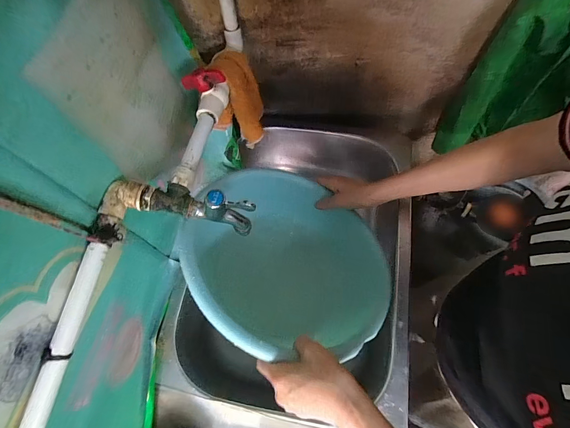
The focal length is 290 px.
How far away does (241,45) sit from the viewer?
0.477 meters

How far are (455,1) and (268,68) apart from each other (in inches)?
12.22

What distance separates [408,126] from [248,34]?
430mm

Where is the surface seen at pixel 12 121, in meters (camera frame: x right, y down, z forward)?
(-0.209, -0.071, 0.226)

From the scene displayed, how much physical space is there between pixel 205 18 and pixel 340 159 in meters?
0.382

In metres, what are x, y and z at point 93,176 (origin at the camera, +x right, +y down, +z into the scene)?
(-0.203, -0.040, 0.312)

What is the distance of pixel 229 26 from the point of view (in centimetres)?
44.8

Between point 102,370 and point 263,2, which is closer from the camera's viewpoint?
point 102,370

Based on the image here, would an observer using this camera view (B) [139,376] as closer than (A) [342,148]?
Yes

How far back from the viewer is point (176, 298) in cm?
50.2

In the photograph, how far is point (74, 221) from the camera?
0.989 feet

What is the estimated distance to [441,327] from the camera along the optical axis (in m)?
0.434

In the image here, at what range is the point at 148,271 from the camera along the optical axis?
0.455 metres

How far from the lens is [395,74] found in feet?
1.865

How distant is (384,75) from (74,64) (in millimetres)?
509

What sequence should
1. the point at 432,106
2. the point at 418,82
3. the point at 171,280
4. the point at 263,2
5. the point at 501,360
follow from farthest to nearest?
1. the point at 432,106
2. the point at 418,82
3. the point at 171,280
4. the point at 263,2
5. the point at 501,360

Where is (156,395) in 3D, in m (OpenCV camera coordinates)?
(-0.194, 0.273, 0.442)

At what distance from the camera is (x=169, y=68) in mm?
429

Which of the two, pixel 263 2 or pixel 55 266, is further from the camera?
pixel 263 2

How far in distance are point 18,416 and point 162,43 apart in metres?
0.456

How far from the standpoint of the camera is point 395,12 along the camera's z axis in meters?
0.461

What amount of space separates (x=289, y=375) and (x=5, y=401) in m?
0.260

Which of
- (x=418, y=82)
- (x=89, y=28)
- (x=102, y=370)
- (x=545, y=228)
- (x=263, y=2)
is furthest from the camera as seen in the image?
(x=418, y=82)
